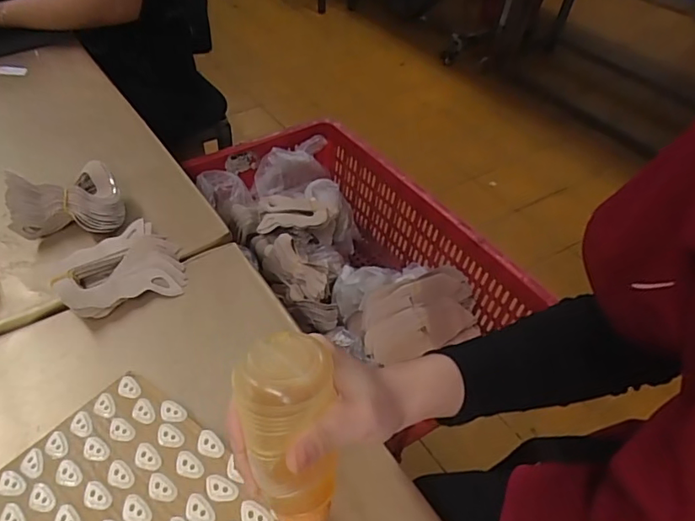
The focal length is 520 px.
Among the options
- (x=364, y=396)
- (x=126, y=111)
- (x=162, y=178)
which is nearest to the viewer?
(x=364, y=396)

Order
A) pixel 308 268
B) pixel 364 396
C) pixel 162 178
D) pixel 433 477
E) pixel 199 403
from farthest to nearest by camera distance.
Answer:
pixel 308 268 → pixel 162 178 → pixel 433 477 → pixel 199 403 → pixel 364 396

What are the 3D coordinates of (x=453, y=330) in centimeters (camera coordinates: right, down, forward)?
(16.4, 11.2, 85.0)

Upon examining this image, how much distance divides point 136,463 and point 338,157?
80.2 centimetres

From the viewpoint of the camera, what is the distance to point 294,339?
0.27 m

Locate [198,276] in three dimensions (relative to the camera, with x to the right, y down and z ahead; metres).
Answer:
(-0.154, 0.017, 0.517)

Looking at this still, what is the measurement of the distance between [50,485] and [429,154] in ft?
5.44

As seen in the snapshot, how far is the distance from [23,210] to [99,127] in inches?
8.18

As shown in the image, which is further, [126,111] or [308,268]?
[308,268]

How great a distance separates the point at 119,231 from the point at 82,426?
0.726ft

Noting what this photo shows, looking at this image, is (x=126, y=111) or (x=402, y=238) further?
(x=402, y=238)

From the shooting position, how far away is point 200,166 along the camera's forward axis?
0.93 metres

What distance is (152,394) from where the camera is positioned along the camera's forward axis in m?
0.41

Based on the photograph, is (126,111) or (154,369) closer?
(154,369)

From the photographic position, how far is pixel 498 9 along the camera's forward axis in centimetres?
238.8

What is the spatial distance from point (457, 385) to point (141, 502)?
0.23 metres

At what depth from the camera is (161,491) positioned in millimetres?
347

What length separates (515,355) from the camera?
41.9 cm

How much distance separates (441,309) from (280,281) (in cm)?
26.1

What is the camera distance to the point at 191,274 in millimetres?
514

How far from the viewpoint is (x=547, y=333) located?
17.00 inches

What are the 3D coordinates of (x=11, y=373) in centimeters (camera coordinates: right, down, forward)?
(-29.6, 10.0, 41.6)

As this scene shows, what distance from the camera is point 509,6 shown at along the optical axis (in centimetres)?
224.6
